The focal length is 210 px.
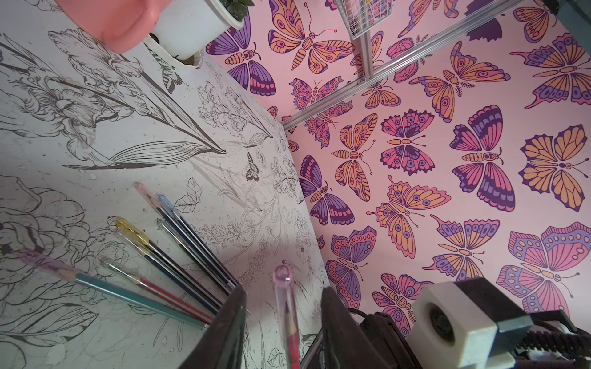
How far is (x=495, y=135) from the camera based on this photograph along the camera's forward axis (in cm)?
64.8

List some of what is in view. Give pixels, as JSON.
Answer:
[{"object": "cover", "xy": [284, 287]}]

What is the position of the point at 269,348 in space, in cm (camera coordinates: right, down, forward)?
(-2.8, 27.2, 35.8)

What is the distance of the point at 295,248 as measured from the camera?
1.946 feet

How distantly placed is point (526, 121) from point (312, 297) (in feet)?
2.638

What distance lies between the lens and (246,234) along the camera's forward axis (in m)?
0.415

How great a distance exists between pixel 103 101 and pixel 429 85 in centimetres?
92.6

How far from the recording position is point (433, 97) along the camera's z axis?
2.423 feet

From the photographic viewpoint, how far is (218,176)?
0.401m

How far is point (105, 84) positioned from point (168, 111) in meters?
0.089

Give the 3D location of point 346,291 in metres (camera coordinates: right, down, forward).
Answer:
(0.227, 0.387, 0.771)

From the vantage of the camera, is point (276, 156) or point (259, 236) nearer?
point (259, 236)

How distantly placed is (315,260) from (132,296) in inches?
22.89

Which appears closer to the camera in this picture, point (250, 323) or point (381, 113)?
point (250, 323)

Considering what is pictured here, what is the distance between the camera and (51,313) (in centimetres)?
16.1

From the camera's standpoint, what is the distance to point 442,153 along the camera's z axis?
0.703m

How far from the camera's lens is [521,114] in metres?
0.628
